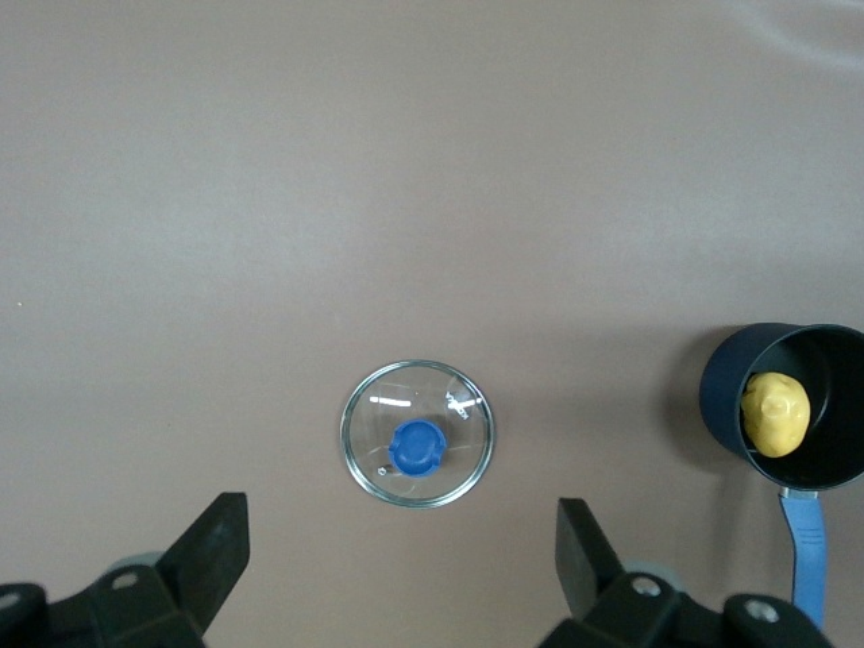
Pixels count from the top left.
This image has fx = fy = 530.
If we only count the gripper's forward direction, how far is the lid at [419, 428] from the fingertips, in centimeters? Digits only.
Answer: 36.6
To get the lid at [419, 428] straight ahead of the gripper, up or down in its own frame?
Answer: down
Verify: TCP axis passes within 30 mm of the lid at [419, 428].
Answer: Nope
